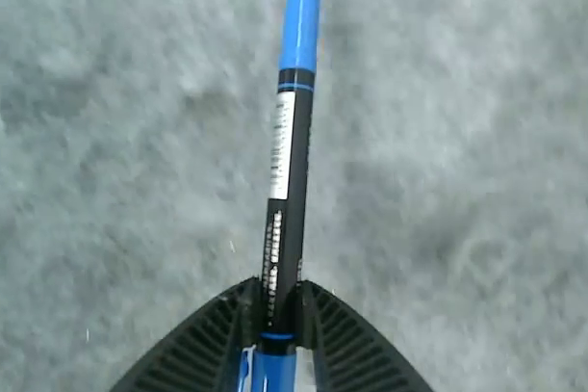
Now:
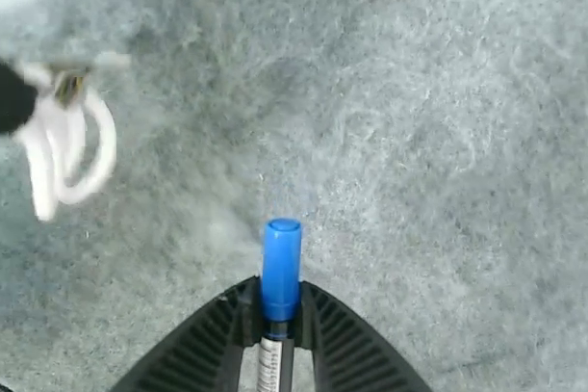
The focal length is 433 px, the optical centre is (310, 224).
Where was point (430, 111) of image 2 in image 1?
[583, 252]
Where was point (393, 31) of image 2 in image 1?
[563, 141]
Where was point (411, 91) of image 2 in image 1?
[565, 223]
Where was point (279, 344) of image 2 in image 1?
moved
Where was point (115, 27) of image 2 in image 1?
[165, 72]
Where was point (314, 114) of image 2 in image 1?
[424, 232]
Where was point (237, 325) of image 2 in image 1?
on the gripper
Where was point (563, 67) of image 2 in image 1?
out of view
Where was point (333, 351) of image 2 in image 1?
on the gripper
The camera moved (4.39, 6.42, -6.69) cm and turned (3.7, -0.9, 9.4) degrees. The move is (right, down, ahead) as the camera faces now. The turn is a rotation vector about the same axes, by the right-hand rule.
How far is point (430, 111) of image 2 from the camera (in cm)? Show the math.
Same point in image 1: (583, 252)
Lens distortion: small
Corrected for the turn = (583, 252) rotated by (-3.7, 0.9, -9.4) degrees = (597, 234)
Disparity in x = 597 - 430 = 167 px
Pixels from centre = 597 - 310 = 287 px
Depth = (focal length * move right - pixels from centre * move ahead) / disparity = (433 * 4.39 - 287 * (-6.69)) / 167 = (1900.87 - (-1920.03)) / 167 = 3820.9 / 167 = 22.9 cm
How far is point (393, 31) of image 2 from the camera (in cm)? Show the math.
Same point in image 1: (563, 141)
Lens distortion: small
Corrected for the turn = (563, 141) rotated by (-3.7, 0.9, -9.4) degrees = (554, 129)
Disparity in x = 554 - 393 = 161 px
Pixels from centre = 554 - 310 = 244 px
Depth = (focal length * move right - pixels from centre * move ahead) / disparity = (433 * 4.39 - 244 * (-6.69)) / 161 = (1900.87 - (-1632.36)) / 161 = 3533.23 / 161 = 21.9 cm
